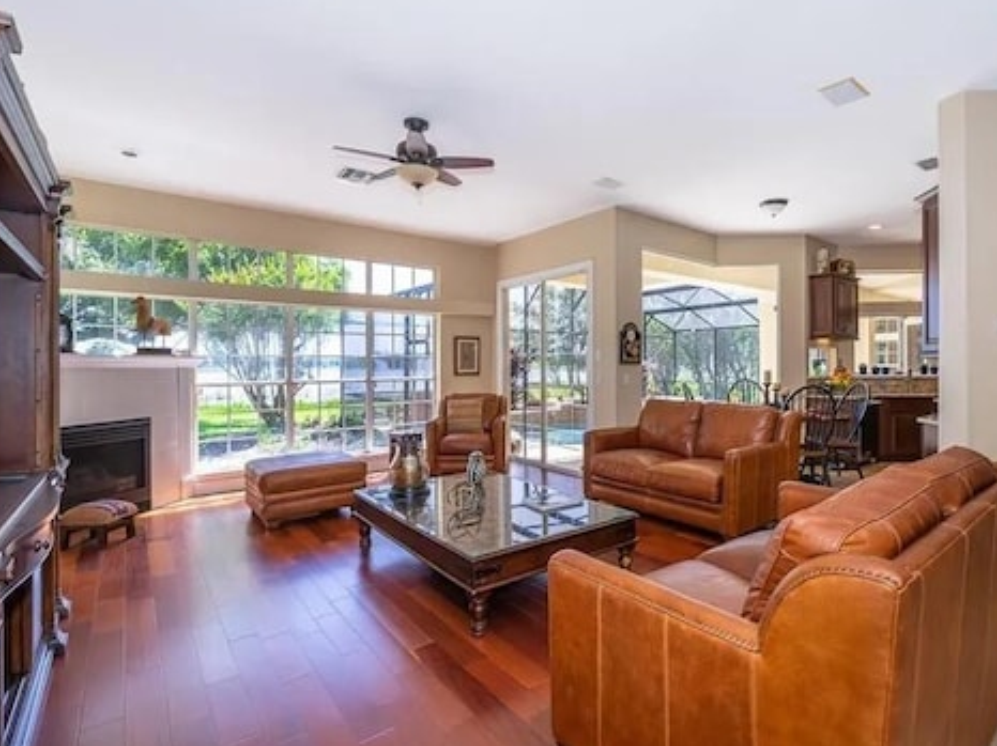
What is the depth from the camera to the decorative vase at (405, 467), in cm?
364.6
